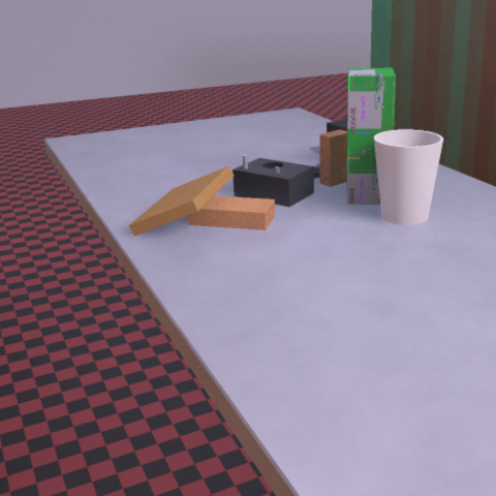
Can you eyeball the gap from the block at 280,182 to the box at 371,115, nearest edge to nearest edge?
5 cm

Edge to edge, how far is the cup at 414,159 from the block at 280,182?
12 cm

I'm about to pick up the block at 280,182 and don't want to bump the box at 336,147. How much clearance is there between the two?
4 cm

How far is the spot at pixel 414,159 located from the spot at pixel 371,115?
11 cm

